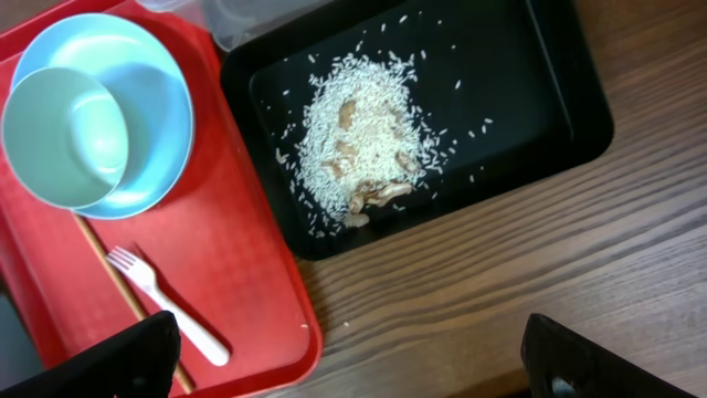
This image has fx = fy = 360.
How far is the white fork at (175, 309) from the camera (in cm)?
36.5
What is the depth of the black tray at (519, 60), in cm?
28.2
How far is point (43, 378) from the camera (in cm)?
6.0
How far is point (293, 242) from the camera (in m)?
0.313
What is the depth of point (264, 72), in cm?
32.4
